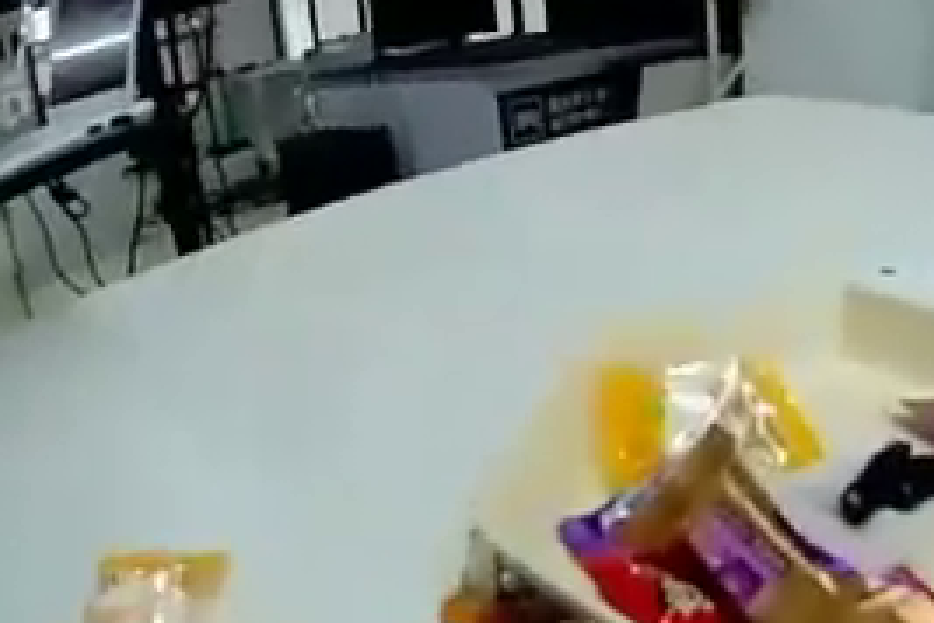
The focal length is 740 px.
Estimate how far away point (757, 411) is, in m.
0.24
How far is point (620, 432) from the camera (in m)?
0.24
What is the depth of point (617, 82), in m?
2.28
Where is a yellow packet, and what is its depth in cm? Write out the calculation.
Position in the image: (652, 414)
Endpoints: (592, 429), (801, 404)
Apparent span = sqrt((801 - 592)^2 + (429 - 404)^2) = 210 px
Physical span: about 7.3 cm
Distance = focal length * physical span / apparent span = 740 * 7.3 / 210 = 25.7 cm
